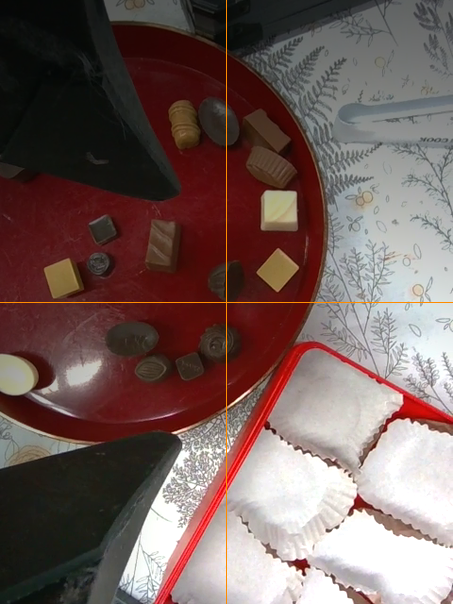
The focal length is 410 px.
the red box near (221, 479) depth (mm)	250
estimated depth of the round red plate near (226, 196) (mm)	309
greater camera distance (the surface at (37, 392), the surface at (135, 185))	surface at (37, 392)
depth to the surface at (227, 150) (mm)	311
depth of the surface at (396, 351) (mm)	296
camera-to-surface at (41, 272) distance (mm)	308
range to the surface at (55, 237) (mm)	311
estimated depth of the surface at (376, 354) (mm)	296
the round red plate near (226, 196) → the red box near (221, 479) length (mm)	198
